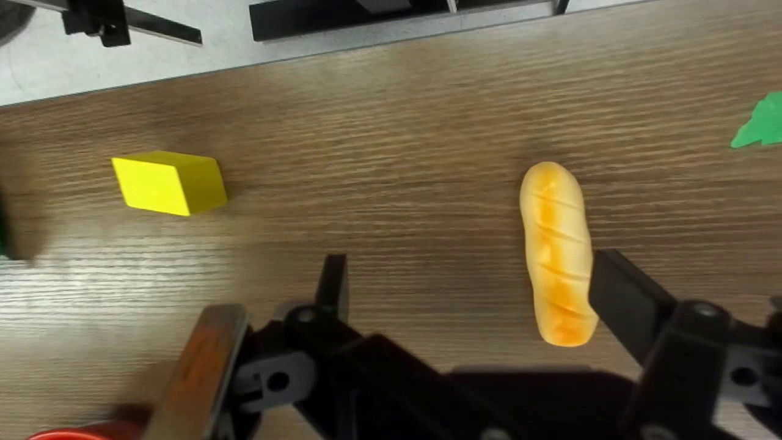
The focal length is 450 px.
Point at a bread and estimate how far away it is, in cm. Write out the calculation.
Pixel: (558, 240)
Edge pixels: (548, 162), (569, 346)
Apparent size = sqrt((569 - 548)^2 + (346 - 162)^2) = 185 px
Actual size: about 9.6 cm
Distance = focal length * actual size / apparent size = 450 * 9.6 / 185 = 23.4 cm
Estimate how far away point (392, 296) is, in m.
0.27
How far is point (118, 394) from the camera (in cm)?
33.2
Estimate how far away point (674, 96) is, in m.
0.22
